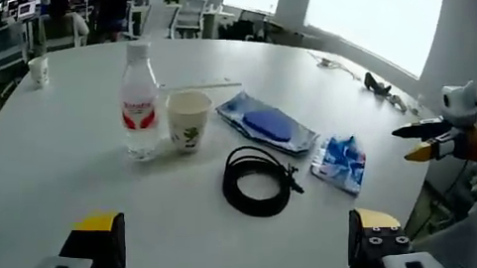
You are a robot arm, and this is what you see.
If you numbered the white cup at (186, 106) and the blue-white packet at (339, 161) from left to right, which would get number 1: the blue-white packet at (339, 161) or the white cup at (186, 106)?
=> The white cup
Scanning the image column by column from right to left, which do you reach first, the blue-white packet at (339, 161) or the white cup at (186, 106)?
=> The blue-white packet
